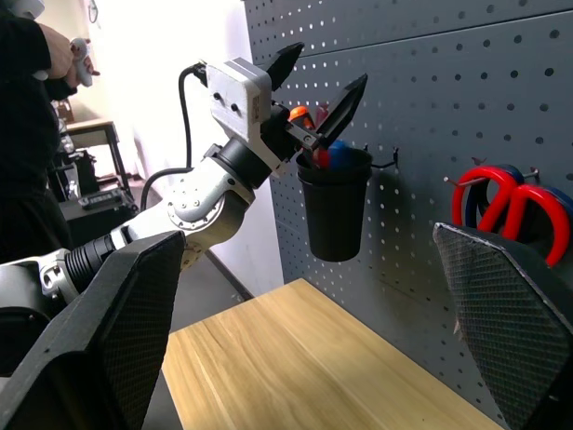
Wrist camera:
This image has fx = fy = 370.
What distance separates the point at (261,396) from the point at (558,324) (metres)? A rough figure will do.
0.47 meters
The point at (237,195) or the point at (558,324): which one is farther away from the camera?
The point at (237,195)
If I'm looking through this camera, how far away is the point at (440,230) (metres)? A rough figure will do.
0.10 meters
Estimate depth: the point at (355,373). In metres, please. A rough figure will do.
0.49 meters
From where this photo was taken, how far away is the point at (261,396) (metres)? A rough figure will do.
0.47 meters
